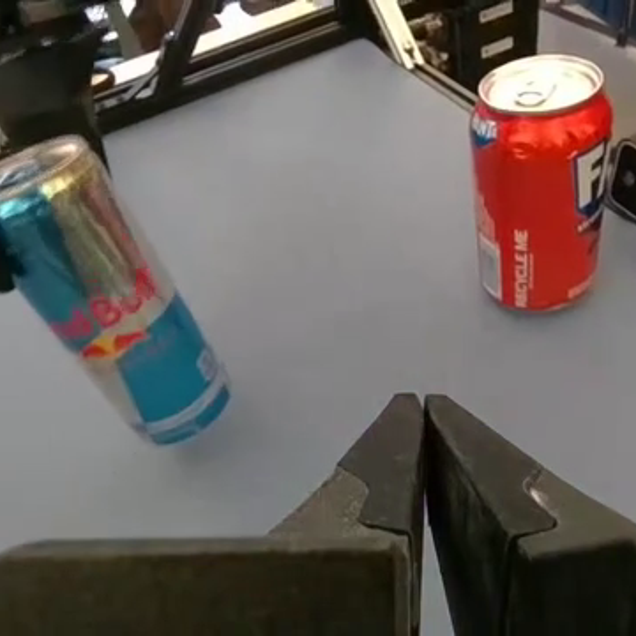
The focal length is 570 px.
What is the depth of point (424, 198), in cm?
41.9
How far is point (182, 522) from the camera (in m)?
0.275
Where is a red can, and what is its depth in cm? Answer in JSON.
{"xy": [541, 115], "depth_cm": 24.5}
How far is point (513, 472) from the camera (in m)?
0.073
